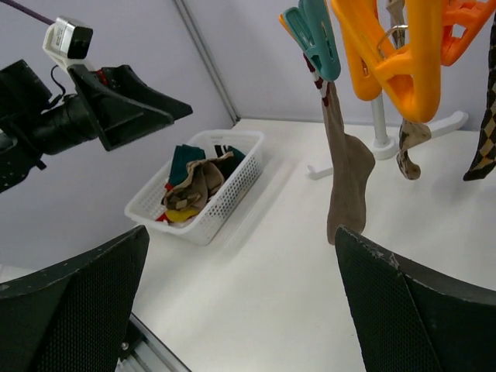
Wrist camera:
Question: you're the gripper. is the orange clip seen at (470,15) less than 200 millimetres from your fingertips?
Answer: No.

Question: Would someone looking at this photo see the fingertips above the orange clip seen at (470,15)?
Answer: No.

